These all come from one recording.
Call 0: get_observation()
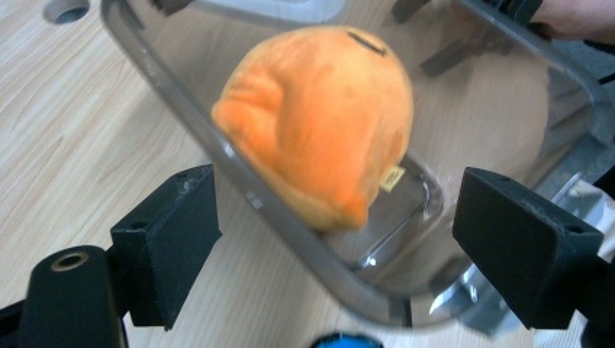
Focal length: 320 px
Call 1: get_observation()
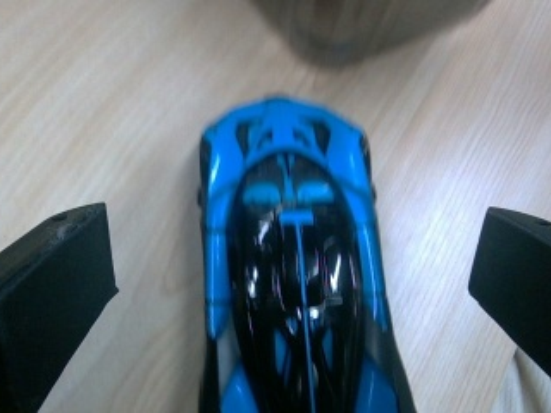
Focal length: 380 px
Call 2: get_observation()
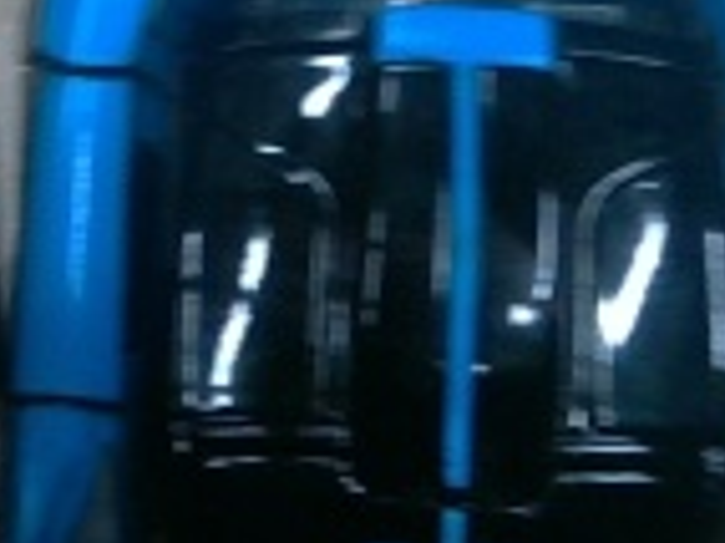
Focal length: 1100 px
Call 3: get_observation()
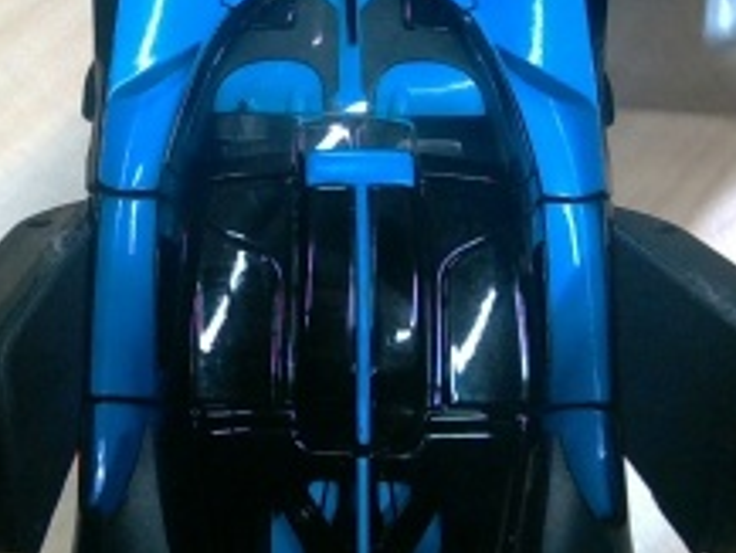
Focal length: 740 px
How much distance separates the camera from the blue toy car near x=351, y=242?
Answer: About 8.2 cm.
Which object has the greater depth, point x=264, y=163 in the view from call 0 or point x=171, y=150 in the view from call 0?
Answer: Looks like point x=171, y=150 in the view from call 0.
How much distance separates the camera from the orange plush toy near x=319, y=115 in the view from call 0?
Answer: I'd estimate 16.9 cm.
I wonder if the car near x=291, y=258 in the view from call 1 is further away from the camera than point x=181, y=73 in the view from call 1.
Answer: Nope.
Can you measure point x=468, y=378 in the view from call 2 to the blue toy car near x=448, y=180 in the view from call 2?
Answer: My estimate is 1.3 cm.
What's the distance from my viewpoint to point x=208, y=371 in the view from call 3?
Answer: 8.2 cm or so.
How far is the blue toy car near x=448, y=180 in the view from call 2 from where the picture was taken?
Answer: I'd say 7.0 cm.
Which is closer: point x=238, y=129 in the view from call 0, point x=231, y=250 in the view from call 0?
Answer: The nearer one is point x=238, y=129 in the view from call 0.
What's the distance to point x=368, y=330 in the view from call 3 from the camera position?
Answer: Roughly 8.1 cm from the viewpoint.
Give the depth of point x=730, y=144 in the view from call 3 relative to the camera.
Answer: About 23.0 cm from the camera.
